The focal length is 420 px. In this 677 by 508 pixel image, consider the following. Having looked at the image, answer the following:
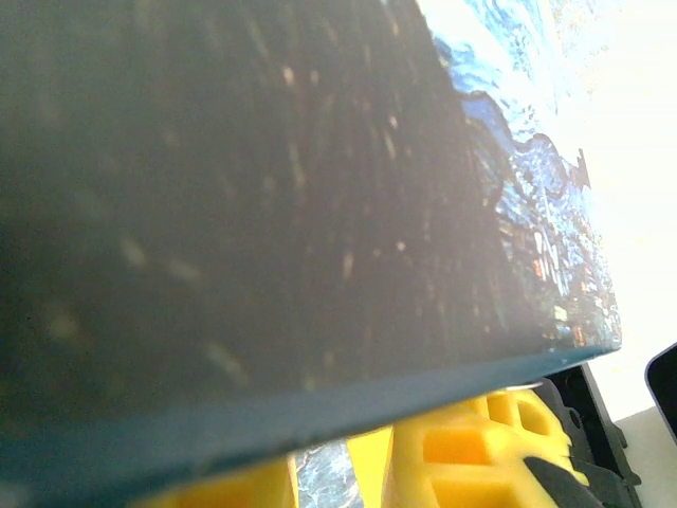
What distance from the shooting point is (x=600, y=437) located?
0.143 m

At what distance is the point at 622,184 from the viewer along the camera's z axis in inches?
20.95

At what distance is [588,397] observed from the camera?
0.152 m

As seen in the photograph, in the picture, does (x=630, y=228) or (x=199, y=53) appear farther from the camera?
(x=630, y=228)

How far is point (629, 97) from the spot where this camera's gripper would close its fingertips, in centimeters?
62.7

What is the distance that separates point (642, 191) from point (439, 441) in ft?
1.944

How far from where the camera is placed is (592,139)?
0.555m

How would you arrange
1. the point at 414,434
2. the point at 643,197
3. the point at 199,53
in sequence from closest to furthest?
the point at 199,53 → the point at 414,434 → the point at 643,197

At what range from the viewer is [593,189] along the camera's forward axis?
0.551 metres

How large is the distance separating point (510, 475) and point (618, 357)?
58.4 centimetres

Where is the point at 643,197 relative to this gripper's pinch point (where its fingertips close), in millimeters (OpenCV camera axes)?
(388, -107, 423)

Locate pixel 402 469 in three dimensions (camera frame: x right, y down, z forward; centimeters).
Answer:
(1.0, 3.2, 6.1)

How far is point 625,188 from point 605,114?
104 mm

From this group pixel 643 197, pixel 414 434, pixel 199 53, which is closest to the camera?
pixel 199 53

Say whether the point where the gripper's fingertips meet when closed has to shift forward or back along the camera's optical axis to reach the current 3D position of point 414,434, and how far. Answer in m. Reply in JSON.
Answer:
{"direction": "back", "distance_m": 0.023}

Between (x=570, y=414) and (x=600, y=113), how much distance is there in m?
0.548

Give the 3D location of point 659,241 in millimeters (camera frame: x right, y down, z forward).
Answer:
(399, -16, 504)

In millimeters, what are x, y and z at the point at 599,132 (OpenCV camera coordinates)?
(356, -163, 552)

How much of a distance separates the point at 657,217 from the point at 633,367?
0.618 ft

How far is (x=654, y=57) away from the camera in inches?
20.37

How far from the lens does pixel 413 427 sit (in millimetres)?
72

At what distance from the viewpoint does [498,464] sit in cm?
6.1

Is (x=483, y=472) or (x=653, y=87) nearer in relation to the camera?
(x=483, y=472)

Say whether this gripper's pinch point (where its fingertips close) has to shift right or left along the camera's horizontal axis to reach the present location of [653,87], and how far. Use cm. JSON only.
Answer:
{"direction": "right", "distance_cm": 40.0}

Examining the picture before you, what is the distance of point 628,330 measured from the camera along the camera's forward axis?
51.8cm

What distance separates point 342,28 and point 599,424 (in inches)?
6.09

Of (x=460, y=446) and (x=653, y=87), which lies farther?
(x=653, y=87)
